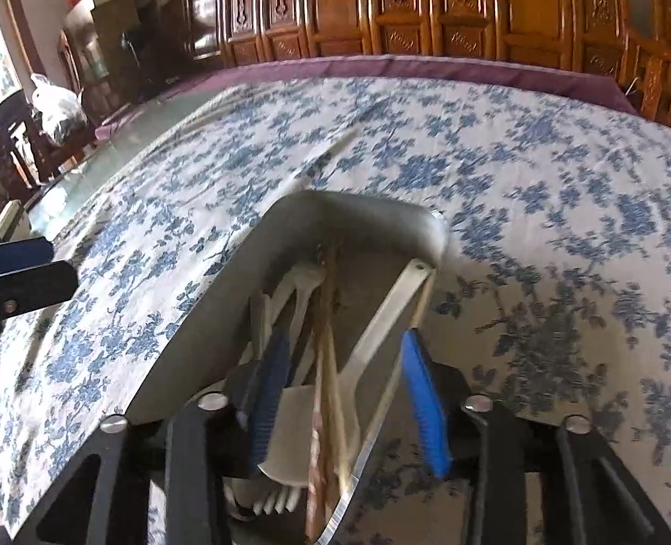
please estimate depth for the metal tray near x=215, y=291
20.0 cm from the camera.
In this photo, does the white fork near x=276, y=503 lie less than 6 cm from the point the shot was taken from? Yes or no?
no
What's the depth of the spot at x=221, y=34 in this frame?
124.2 cm.
how far between the white fork near x=276, y=503 and the metal tray near x=215, y=291
It comes to 12.7 cm.
